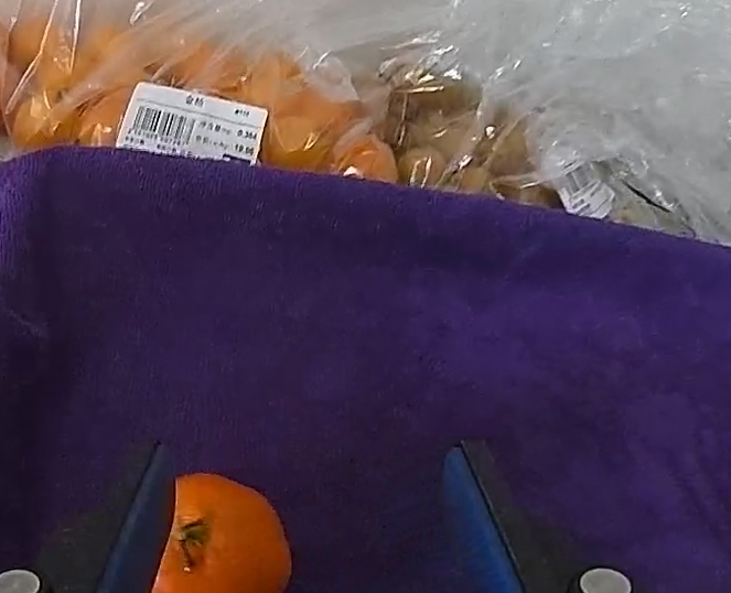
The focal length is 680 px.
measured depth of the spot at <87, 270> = 8.2 inches
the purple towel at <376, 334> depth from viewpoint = 9.5 inches
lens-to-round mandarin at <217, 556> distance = 5.6 inches
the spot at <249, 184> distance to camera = 9.0 inches
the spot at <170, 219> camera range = 8.7 inches
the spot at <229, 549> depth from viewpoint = 5.7 inches
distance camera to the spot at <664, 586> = 8.0 inches
